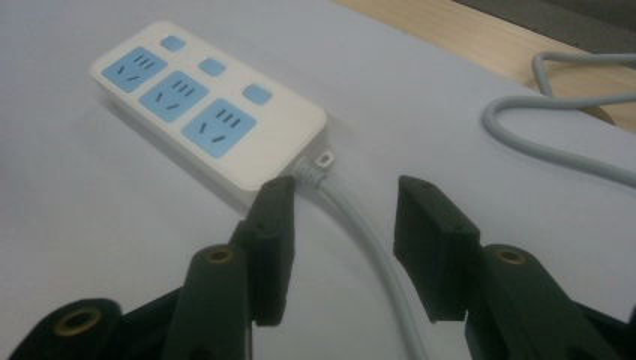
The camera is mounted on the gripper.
> Which object, the spot at pixel column 534, row 267 or the strip at column 203, row 119, has more distance to the camera?
a: the spot at pixel column 534, row 267 b: the strip at column 203, row 119
b
> Checking: how far is the spot at pixel column 585, row 147 from my camera right now?
a: 116 millimetres b: 215 millimetres c: 34 millimetres d: 62 millimetres
b
> depth from camera for the spot at pixel column 450, row 74
a: 124 millimetres b: 62 millimetres c: 249 millimetres
c
> How do the spot at pixel column 459, row 60 and the spot at pixel column 309, row 122 compare, which is closer to the camera?
a: the spot at pixel column 459, row 60 b: the spot at pixel column 309, row 122
b
> How far is it from the strip at column 203, row 119 over to the spot at pixel column 309, row 122?
a: 127 millimetres b: 65 millimetres
b
> Compute the depth of the spot at pixel column 243, row 117 in camera coordinates.
a: 429 millimetres b: 42 millimetres c: 198 millimetres d: 91 millimetres
c
